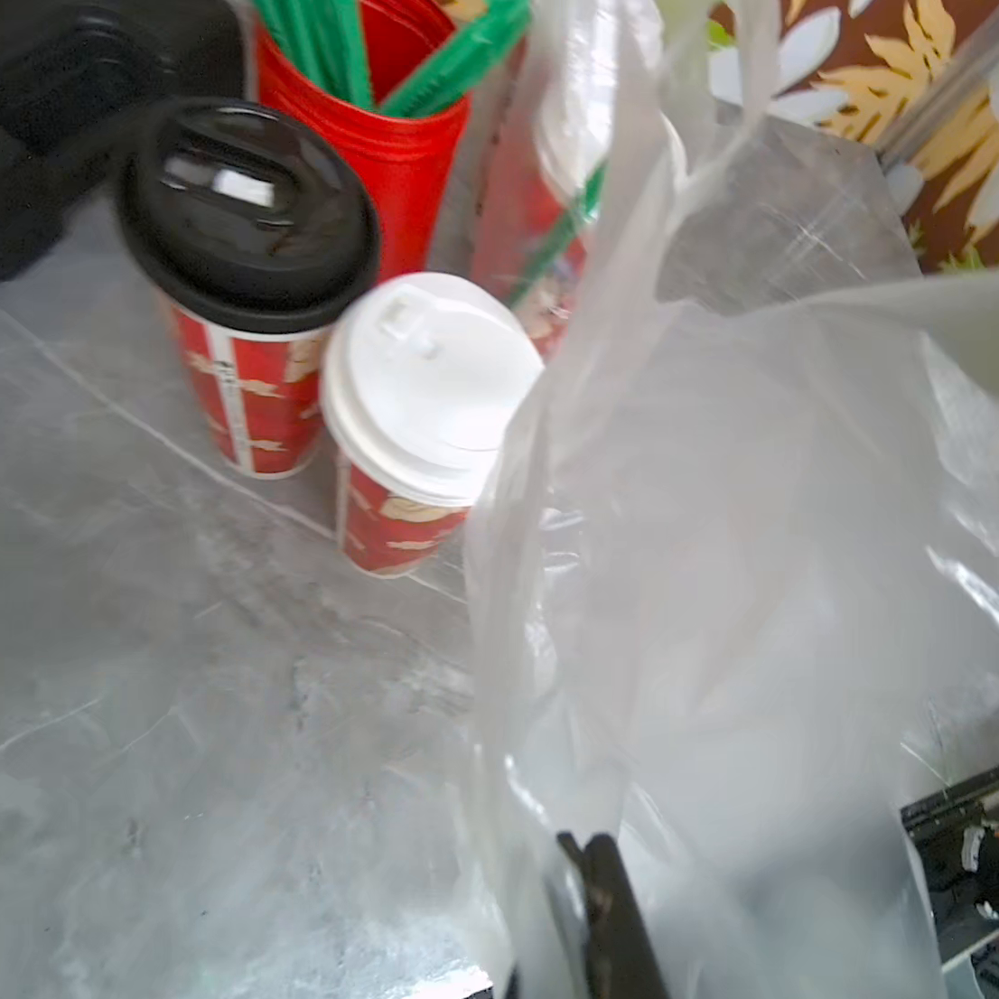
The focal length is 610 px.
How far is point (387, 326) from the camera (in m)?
0.22
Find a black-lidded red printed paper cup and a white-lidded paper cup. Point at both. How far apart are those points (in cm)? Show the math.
Black-lidded red printed paper cup: pixel (247, 205), depth: about 21.3 cm
White-lidded paper cup: pixel (424, 369), depth: about 22.3 cm
Gap across the image: about 7.9 cm
Depth gap = 22.3 - 21.3 = 1.0 cm
Distance = sqrt(gap across the image^2 + depth gap^2) = sqrt(7.9^2 + 1.0^2) = 8.0 cm
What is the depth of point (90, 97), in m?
0.36
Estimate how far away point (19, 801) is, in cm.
27.5
